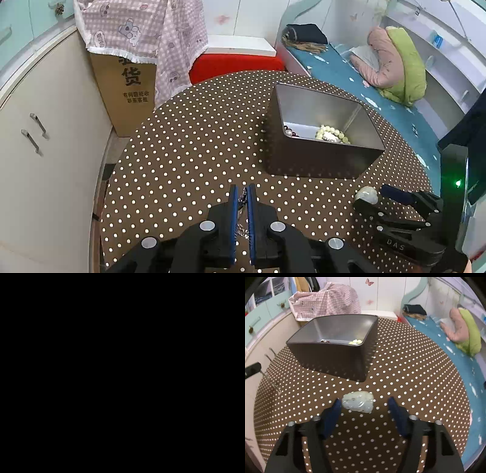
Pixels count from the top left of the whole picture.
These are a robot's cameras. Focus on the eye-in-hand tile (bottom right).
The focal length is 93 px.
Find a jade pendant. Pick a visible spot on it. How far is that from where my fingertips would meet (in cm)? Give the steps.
Where the fingertips would meet: pixel (364, 402), depth: about 12.9 cm
Jade pendant: pixel (358, 403), depth: about 11.8 cm
Ahead = object depth - fingertip depth = 11.8 - 12.9 = -1.1 cm
Right of the fingertips: about -0.8 cm
Down from the fingertips: about -0.3 cm
Total distance = sqrt(ahead^2 + right^2 + down^2) = sqrt((-1.1)^2 + (-0.8)^2 + (-0.3)^2) = 1.4 cm
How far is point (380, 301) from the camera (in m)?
1.085
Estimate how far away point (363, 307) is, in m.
1.201
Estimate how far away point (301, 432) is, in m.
0.055
